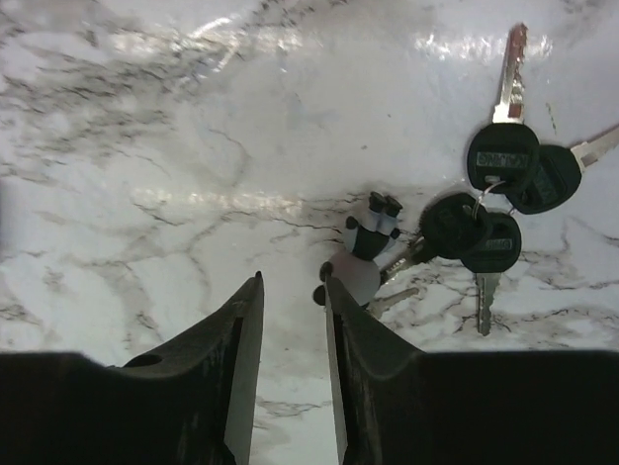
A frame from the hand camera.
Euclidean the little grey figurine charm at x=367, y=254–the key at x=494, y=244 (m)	0.056
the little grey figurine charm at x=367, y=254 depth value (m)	0.175
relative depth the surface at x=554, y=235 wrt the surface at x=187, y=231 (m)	-0.032
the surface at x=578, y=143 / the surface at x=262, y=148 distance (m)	0.134
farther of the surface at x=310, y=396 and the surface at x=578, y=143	surface at x=310, y=396
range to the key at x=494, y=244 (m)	0.169
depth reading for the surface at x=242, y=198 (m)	0.191
